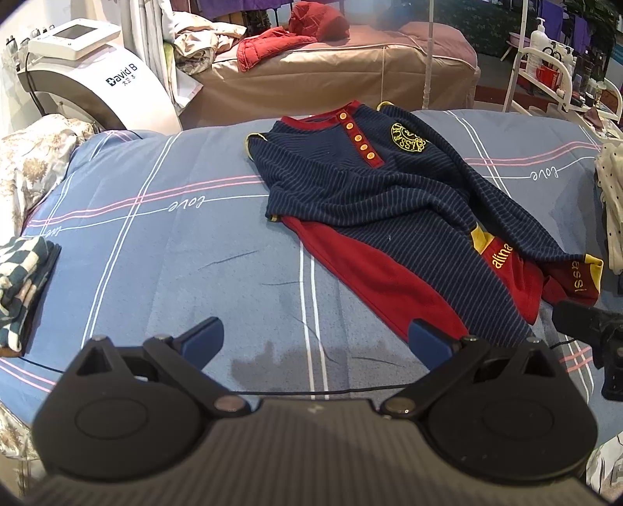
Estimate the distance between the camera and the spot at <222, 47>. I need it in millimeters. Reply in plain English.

About 1052 mm from the camera.

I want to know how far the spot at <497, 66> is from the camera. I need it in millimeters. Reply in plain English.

2290 mm.

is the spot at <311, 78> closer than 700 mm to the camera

no

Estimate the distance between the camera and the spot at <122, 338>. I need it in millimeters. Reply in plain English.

Roughly 295 mm.

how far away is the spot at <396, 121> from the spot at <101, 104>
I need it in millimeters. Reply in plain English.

I get 837 mm.

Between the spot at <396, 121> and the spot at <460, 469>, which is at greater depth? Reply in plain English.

The spot at <396, 121> lies farther out.

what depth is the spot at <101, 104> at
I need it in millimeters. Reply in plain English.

625 mm from the camera.

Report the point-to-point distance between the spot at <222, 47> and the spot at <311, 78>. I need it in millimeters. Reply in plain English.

That's roughly 478 mm.

